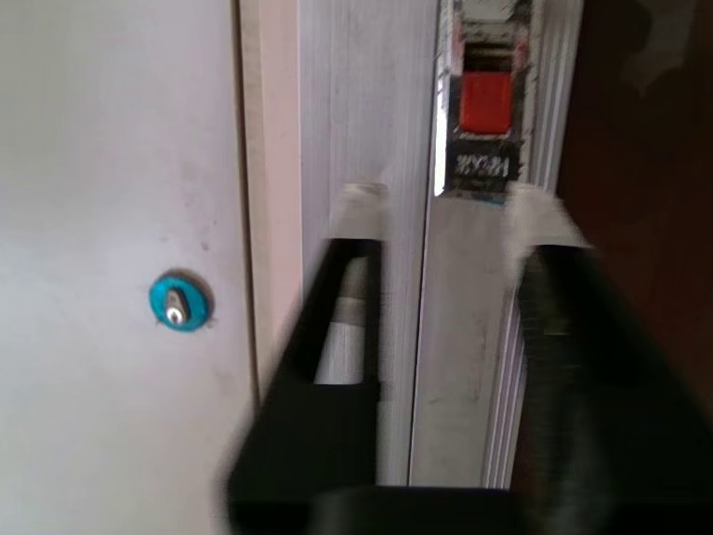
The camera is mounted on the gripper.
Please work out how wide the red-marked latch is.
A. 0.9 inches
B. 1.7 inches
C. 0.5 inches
C
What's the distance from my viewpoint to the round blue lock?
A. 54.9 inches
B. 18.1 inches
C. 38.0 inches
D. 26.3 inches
B
